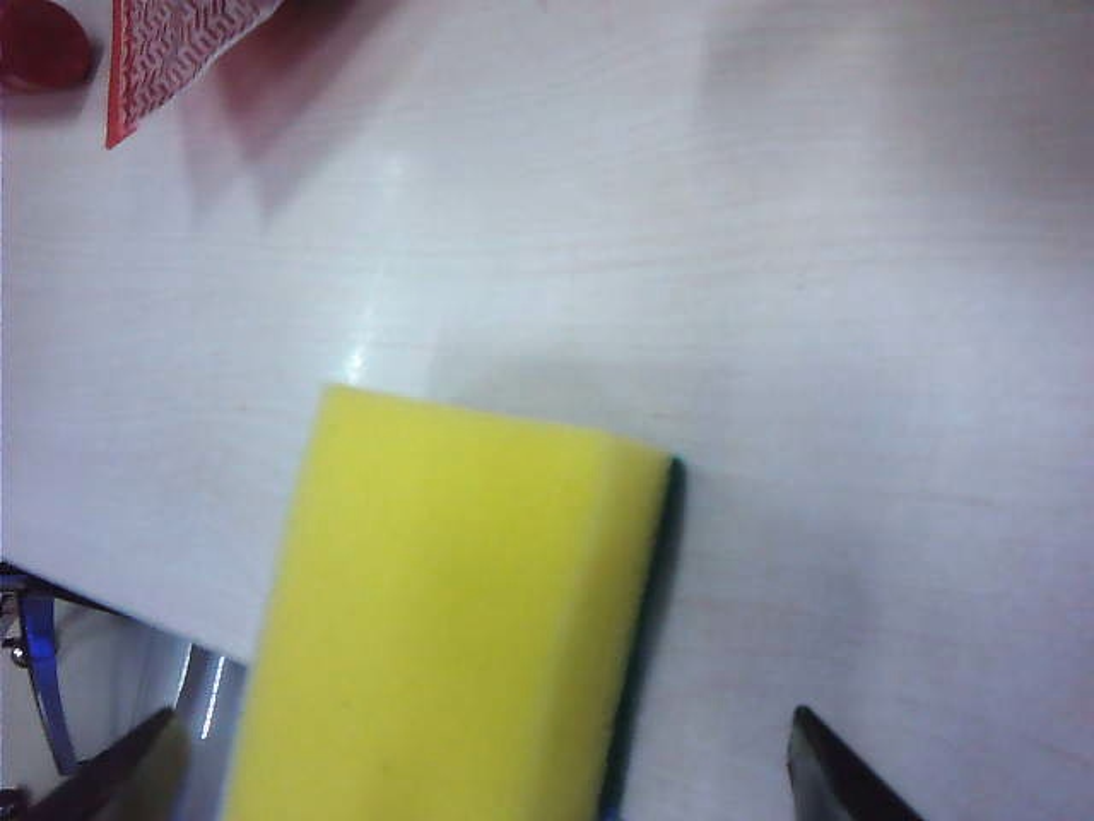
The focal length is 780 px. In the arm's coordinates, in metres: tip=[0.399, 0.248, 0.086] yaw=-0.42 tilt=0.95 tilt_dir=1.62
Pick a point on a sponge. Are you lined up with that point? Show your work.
Sponge: at (438, 674)
Going straight down, the gripper lands at: (606, 694)
Error right in the picture ≈ -0.026 m
Error up in the picture ≈ 0.002 m
Picture right, in the arm's axes = (cos(yaw), sin(yaw)) = (cos(-0.42), sin(-0.42)) = (0.913, -0.408)
Picture up, in the arm's axes = (-sin(yaw), cos(yaw)) = (0.408, 0.913)
Move = error right × picture right + error up × picture up = -0.026 × (0.913, -0.408) + 0.002 × (0.408, 0.913) = (-0.023, 0.012) m
Goal = tip + move = (0.399, 0.248) + (-0.023, 0.012) = (0.376, 0.260) m
Distance to move = √((-0.023)² + 0.012²) = 0.026 m
Lined up (within 0.02 m)? 0.026 ≥ 0.02, so no
